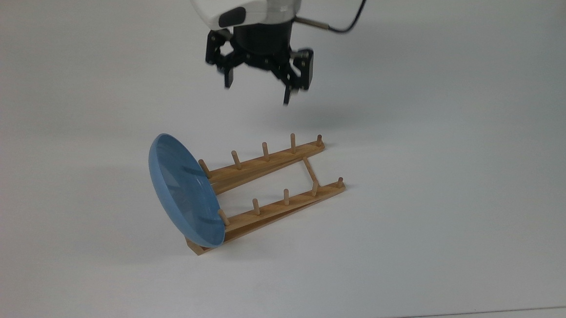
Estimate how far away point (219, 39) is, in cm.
59.0
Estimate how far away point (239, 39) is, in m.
0.546
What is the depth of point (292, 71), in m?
0.625
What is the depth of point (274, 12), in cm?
49.2
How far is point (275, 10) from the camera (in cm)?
49.1
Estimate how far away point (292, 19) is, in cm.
54.6
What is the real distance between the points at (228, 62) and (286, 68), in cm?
8.2
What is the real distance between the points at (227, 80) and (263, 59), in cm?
8.9
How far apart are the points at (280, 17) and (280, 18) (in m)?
0.002
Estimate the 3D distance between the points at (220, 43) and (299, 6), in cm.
13.3
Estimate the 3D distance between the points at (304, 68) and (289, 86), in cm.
4.6
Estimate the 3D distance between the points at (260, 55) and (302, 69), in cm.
6.0
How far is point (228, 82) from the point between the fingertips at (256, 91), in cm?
4.5
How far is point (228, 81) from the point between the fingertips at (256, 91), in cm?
4.5
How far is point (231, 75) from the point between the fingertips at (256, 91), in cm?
4.5
